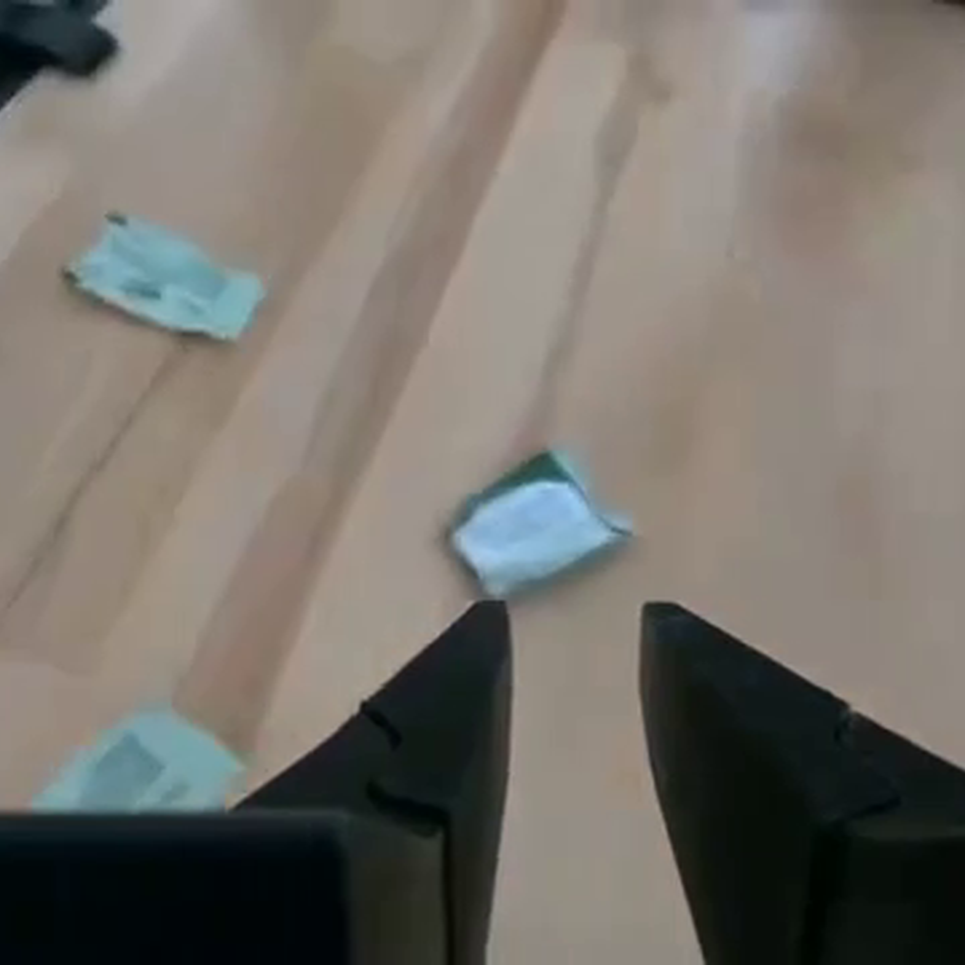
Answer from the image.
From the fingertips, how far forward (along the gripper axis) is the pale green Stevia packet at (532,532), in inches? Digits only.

5.2

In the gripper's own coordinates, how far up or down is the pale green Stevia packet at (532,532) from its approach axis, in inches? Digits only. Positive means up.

-1.7

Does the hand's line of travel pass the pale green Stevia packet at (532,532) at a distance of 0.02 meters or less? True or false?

False.

